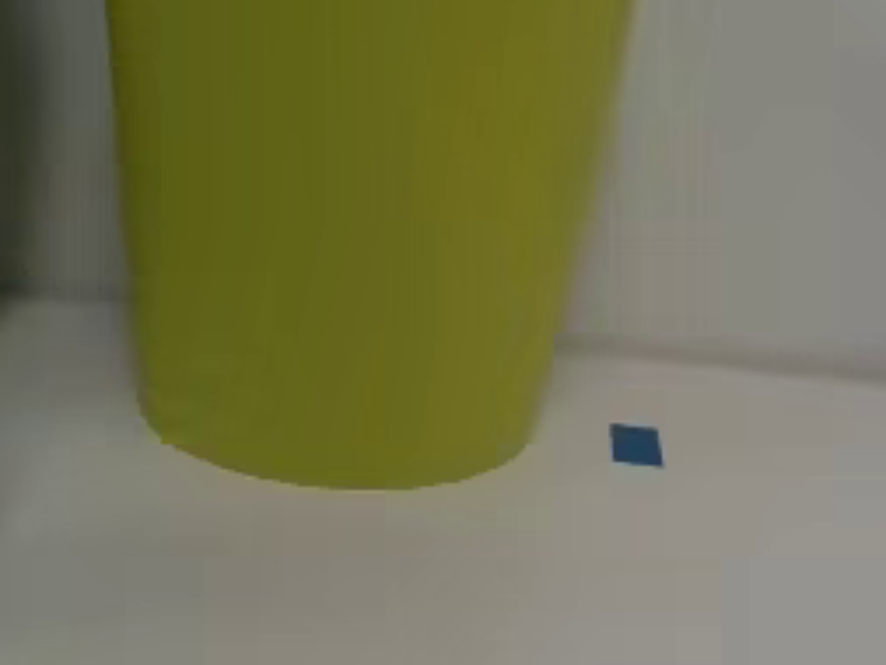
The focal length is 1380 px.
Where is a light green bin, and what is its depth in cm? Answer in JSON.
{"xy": [362, 89], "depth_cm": 42.0}
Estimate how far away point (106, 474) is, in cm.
48.4
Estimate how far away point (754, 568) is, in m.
0.45
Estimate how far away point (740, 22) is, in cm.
57.2
